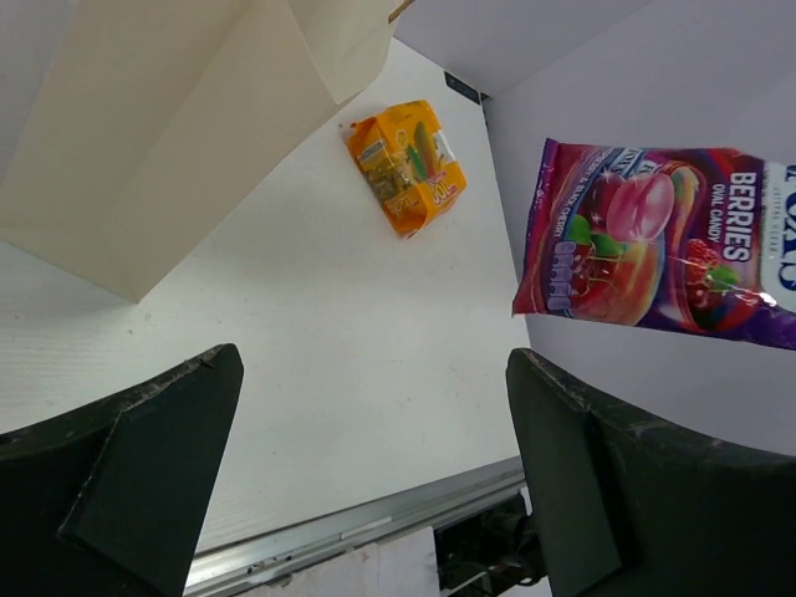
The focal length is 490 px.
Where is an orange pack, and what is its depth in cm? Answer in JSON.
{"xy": [408, 166], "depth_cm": 65.1}
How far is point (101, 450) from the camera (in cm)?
8.1
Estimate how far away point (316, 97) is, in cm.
21.7
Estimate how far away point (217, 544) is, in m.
0.421
